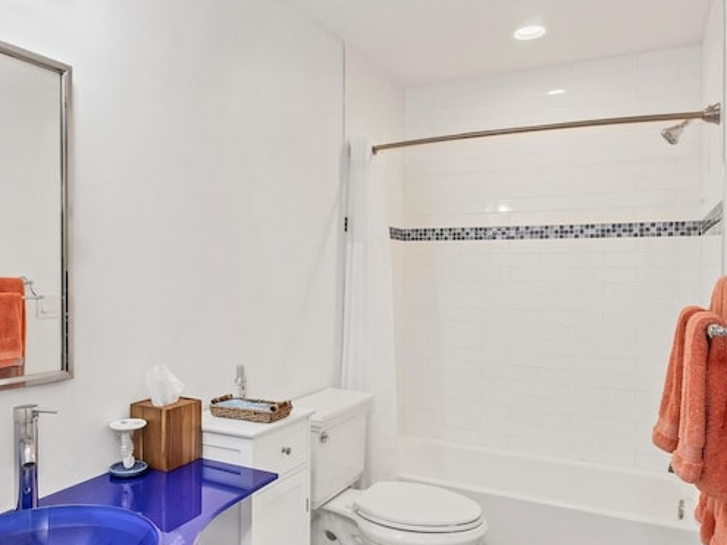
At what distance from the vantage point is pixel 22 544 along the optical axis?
127cm

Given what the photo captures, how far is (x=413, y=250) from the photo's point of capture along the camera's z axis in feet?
12.7

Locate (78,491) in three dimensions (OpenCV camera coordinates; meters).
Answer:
(-0.78, 0.60, 1.61)

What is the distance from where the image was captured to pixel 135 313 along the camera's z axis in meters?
1.86

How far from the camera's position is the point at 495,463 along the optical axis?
3.58 metres

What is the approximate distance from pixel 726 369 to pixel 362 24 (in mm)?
2199

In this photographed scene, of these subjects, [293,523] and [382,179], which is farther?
[382,179]

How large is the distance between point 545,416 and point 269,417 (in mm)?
2076

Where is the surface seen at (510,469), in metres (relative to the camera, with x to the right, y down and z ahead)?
(0.83, 1.12, 3.53)

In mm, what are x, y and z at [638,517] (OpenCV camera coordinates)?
(1168, 1048, 2677)

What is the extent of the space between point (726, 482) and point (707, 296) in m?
2.00

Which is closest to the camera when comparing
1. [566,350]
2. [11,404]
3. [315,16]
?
[11,404]

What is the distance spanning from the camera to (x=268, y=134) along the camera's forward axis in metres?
2.52

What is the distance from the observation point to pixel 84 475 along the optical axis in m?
1.68

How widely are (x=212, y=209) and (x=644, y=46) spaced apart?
243cm

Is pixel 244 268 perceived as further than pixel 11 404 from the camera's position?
Yes

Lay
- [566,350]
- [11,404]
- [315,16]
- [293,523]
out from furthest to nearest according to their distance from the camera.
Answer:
[566,350]
[315,16]
[293,523]
[11,404]

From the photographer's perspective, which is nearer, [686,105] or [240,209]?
[240,209]

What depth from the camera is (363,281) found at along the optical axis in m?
3.02

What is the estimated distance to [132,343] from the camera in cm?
185

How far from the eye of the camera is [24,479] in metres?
1.45

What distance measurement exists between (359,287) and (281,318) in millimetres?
542

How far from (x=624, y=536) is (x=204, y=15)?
271 centimetres
